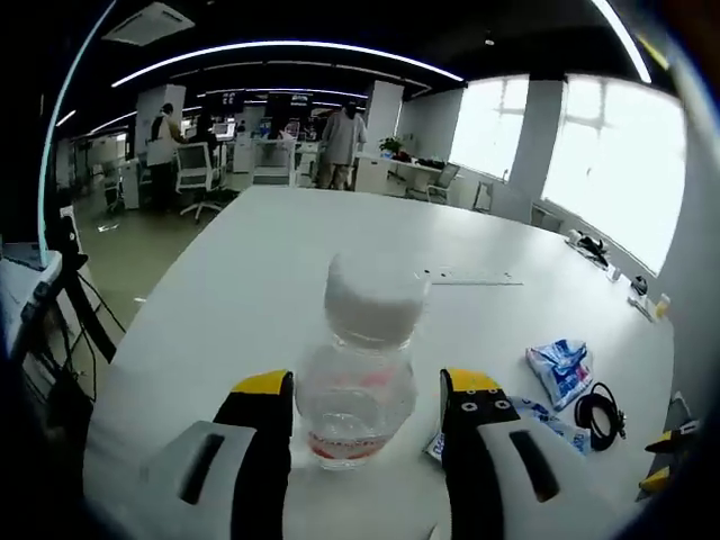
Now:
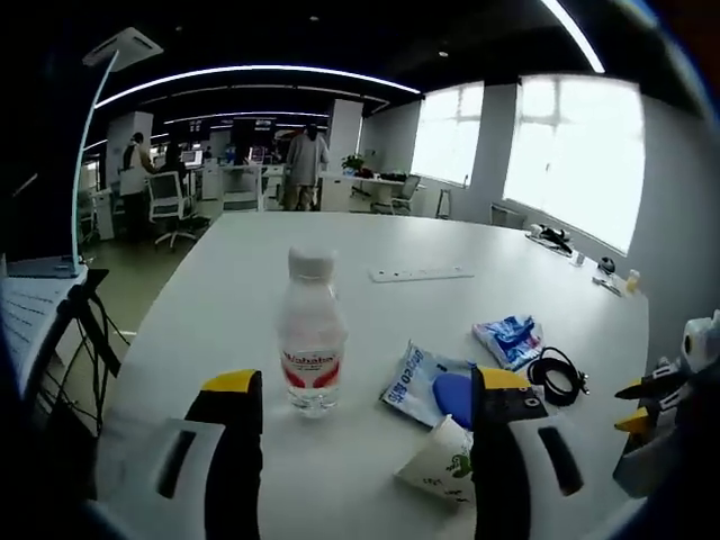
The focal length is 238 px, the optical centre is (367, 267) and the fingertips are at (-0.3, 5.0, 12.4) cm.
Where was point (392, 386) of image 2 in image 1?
[438, 435]
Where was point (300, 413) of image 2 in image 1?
[324, 465]
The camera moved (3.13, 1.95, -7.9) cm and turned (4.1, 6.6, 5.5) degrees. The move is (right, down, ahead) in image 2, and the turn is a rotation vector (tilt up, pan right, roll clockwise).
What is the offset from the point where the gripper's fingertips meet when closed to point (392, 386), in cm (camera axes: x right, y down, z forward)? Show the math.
Same point in image 1: (438, 435)
Lens distortion: too large to triangulate
Depth by eye ≈ 24.0 cm
Right of the camera ≈ 2.8 cm
Down from the camera ≈ 13.3 cm
Offset = (right, down, depth) - fingertips = (2.8, 13.3, 24.0) - (-0.3, 5.0, 12.4) = (3.1, 8.3, 11.6) cm
Would the fingertips close on that exact spot? no
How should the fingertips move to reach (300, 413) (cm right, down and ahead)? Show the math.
Same point in image 1: (324, 465)
Lens distortion: too large to triangulate
Depth by eye ≈ 20.0 cm
Right of the camera ≈ -6.7 cm
Down from the camera ≈ 14.8 cm
Offset = (right, down, depth) - fingertips = (-6.7, 14.8, 20.0) - (-0.3, 5.0, 12.4) = (-6.4, 9.8, 7.6) cm
Would the fingertips close on that exact spot? no
